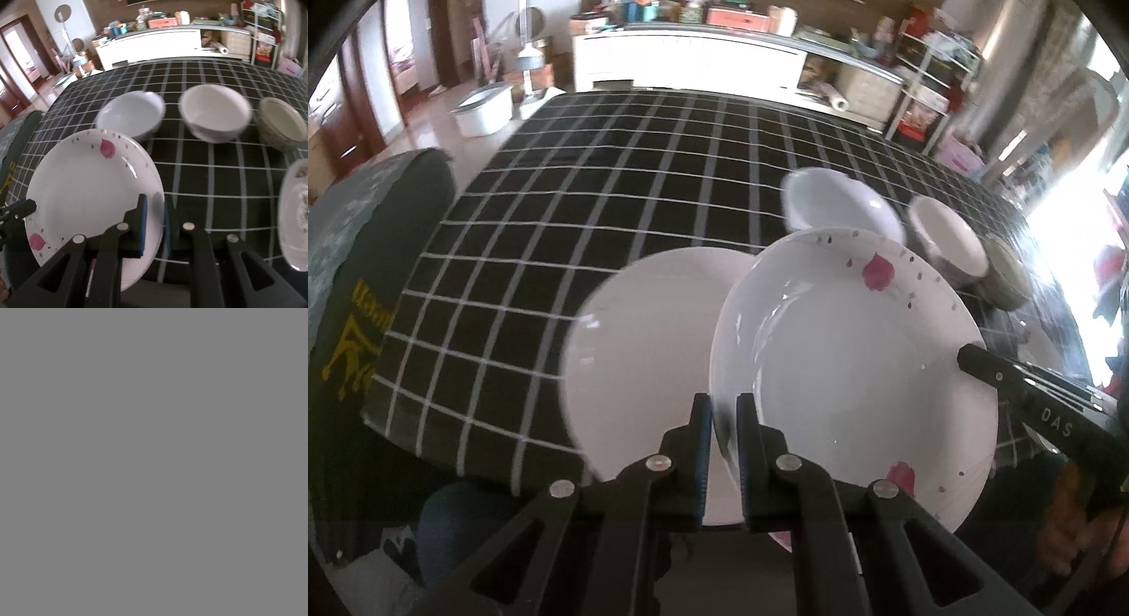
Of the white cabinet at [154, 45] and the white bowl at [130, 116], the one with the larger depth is the white cabinet.
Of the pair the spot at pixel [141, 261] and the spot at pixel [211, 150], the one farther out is the spot at pixel [211, 150].
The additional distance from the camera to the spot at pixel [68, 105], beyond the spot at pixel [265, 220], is 271 mm.
